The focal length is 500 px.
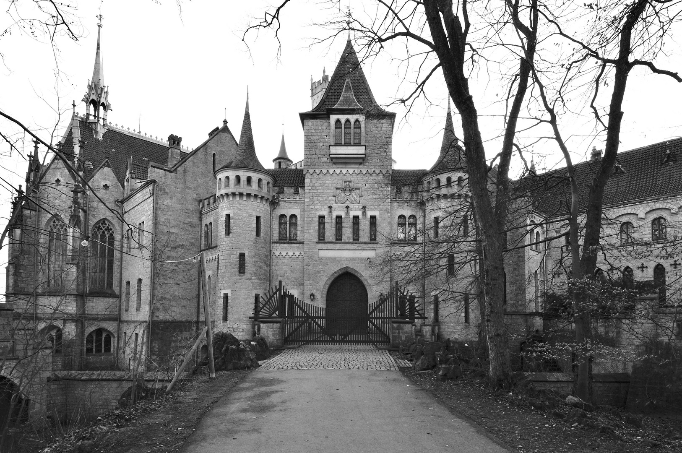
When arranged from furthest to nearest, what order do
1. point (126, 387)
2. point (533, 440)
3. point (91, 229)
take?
point (91, 229)
point (126, 387)
point (533, 440)

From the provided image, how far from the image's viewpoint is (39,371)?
34.0 feet

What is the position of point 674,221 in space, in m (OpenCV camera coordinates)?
(17.48, -0.25, 26.19)

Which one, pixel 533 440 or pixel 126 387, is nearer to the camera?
pixel 533 440

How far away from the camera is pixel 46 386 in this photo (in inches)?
675

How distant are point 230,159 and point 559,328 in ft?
78.9

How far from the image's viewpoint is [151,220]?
29.7 metres

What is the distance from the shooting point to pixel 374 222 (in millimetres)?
27938

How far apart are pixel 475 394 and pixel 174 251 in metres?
23.6

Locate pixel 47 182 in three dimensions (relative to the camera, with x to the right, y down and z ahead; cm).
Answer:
(-476, -71, 808)

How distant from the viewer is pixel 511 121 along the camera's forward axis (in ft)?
46.4

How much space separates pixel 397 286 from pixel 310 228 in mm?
8128

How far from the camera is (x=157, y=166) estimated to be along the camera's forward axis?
98.4 ft

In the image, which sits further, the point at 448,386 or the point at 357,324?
the point at 357,324

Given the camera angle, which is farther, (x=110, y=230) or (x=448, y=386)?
(x=110, y=230)

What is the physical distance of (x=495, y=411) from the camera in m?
9.02

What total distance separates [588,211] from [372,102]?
61.0 feet

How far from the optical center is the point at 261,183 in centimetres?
2736

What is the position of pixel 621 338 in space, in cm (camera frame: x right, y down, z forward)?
(1139, 453, 2025)

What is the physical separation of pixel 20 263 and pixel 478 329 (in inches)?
1048

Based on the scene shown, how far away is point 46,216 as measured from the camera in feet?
105

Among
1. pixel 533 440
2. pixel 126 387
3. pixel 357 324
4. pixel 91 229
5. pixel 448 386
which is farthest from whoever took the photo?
pixel 91 229

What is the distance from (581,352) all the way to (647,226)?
21456mm
